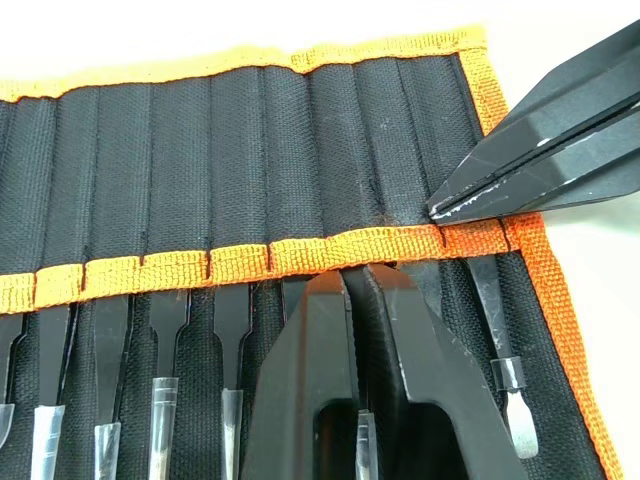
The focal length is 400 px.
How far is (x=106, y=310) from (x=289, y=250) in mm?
49

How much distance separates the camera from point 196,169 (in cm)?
11.3

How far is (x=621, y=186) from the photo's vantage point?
0.09 metres

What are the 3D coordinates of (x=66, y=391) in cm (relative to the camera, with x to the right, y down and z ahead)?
(-6.3, 3.8, 9.7)

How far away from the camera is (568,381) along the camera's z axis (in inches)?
3.72

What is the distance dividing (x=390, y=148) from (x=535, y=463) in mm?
87

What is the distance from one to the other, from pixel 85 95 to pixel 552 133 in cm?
13.4

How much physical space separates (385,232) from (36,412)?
0.10m

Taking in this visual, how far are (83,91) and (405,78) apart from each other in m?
0.10

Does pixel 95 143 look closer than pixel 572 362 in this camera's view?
No

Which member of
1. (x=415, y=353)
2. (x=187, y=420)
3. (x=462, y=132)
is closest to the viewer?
(x=415, y=353)

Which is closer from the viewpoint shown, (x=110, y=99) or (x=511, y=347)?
(x=511, y=347)

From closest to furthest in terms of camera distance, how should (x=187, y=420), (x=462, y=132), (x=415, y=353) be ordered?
(x=415, y=353), (x=187, y=420), (x=462, y=132)

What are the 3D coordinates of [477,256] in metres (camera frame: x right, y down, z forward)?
(0.042, 0.005, 0.105)

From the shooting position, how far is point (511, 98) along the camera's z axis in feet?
0.41

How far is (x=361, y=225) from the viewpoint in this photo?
0.345 feet

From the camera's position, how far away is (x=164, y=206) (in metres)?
0.11

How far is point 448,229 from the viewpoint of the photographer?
107 mm

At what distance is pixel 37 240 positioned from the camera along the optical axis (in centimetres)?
10.8

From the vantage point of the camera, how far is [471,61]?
0.414ft

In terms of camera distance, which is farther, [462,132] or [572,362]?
[462,132]

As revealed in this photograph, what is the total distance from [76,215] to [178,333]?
0.04 metres

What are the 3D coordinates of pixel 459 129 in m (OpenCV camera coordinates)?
(0.042, -0.033, 0.118)
